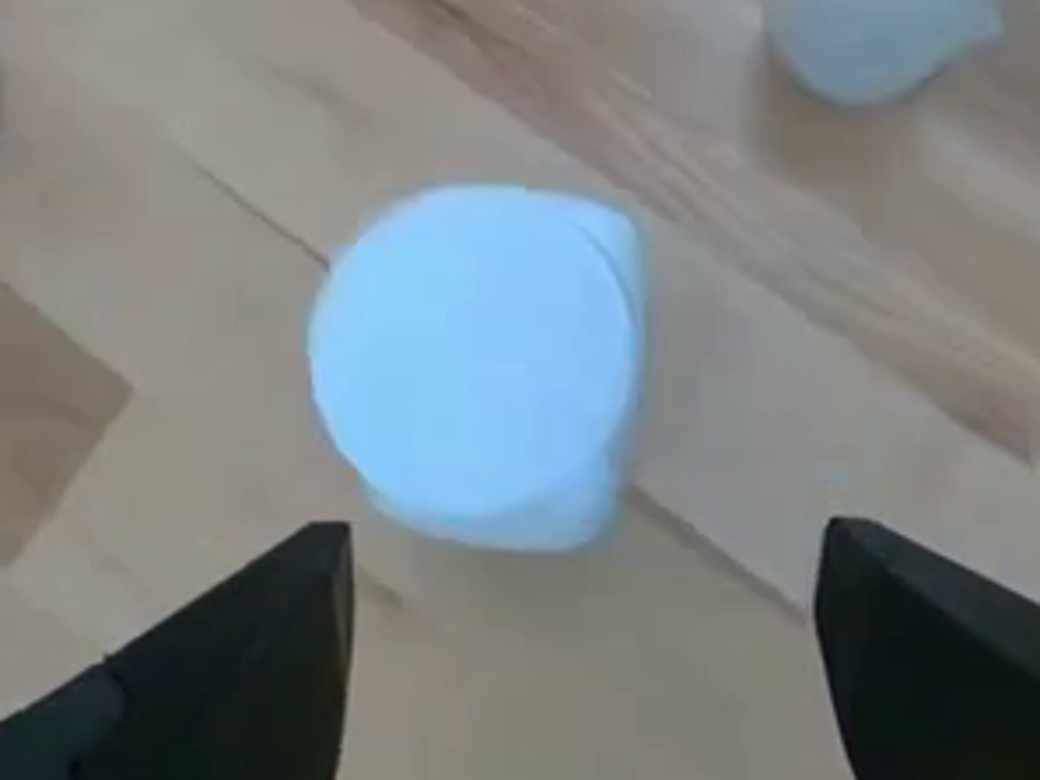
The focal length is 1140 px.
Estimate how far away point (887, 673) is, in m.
0.09
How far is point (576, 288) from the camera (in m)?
0.13
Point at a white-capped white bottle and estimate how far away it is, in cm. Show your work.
Location: (477, 369)
Endpoints: (304, 348), (639, 381)
Span in the image = sqrt((639 - 304)^2 + (381 - 348)^2) = 337 px
Real span: about 4.0 cm
Depth = focal length * real span / span in the image = 1140 * 4.0 / 337 = 13.5 cm
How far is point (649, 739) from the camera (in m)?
0.21
